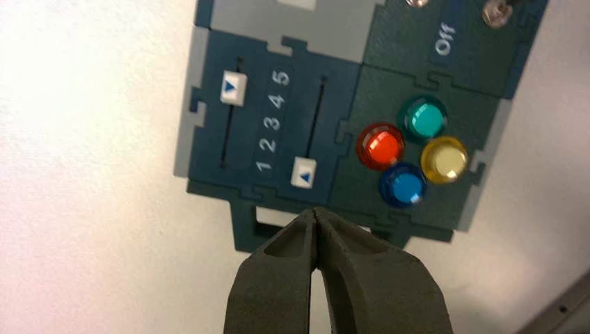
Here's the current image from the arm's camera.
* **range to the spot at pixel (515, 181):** 0.308 metres
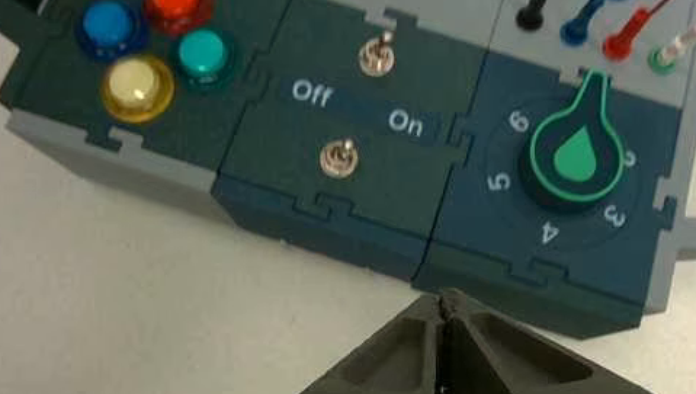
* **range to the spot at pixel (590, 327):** 0.284 metres
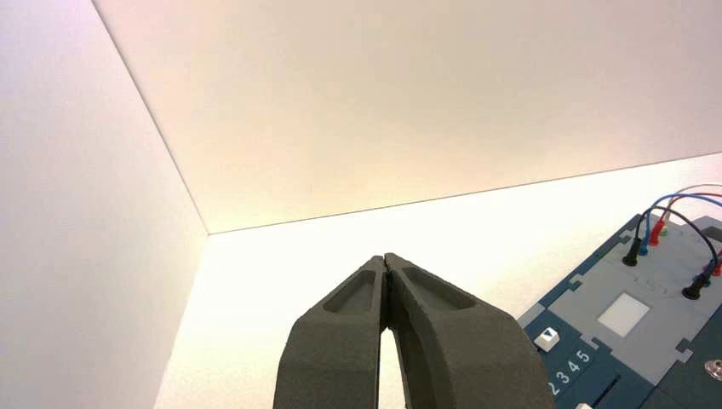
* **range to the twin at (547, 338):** 0.326 metres
